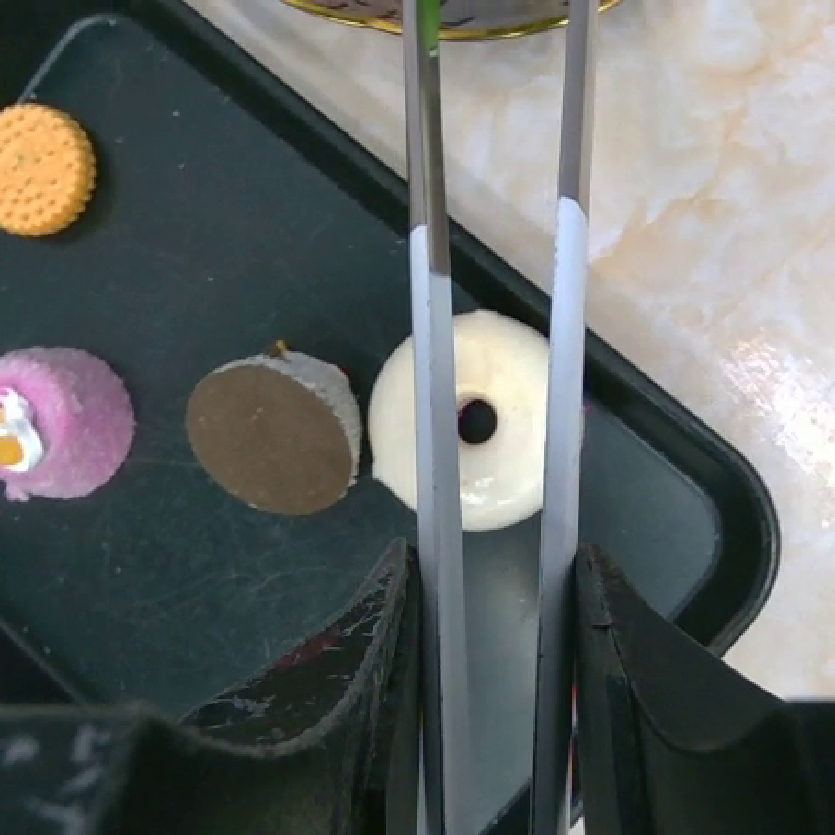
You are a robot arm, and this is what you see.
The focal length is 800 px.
nearer of the tray and the brown disc near x=271, y=446: brown disc
the white doughnut near x=497, y=348 camera depth (centimetres): 24.5
the brown disc near x=271, y=446 grasp width (centimetres): 5.7
